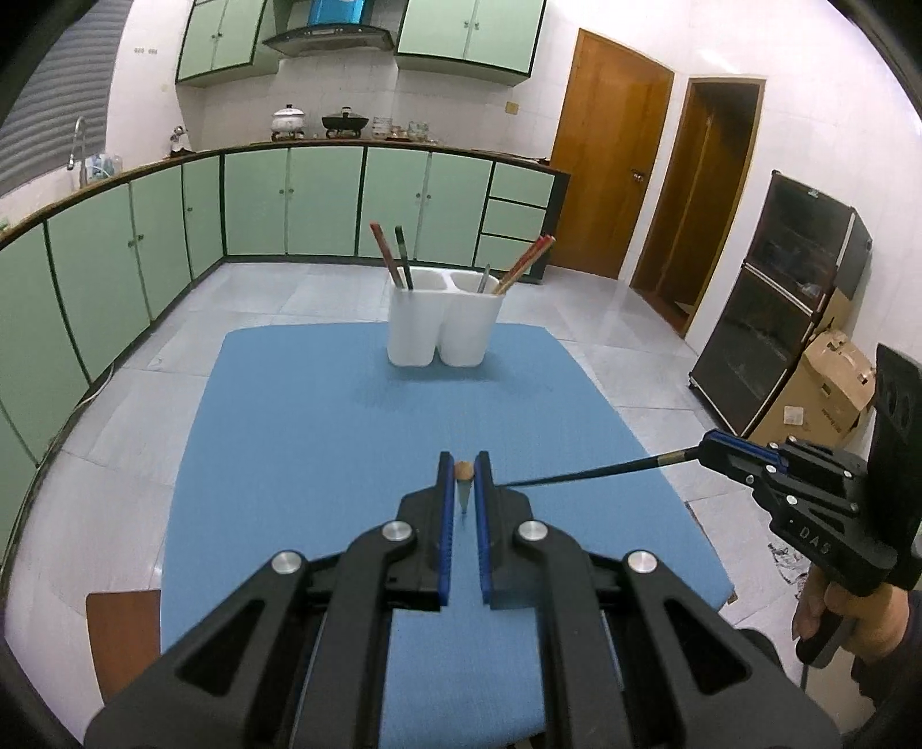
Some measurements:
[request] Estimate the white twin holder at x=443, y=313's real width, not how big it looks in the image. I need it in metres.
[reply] 0.142 m
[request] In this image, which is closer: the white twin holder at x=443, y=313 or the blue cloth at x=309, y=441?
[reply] The blue cloth
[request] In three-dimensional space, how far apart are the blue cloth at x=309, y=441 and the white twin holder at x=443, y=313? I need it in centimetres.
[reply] 23.1 cm
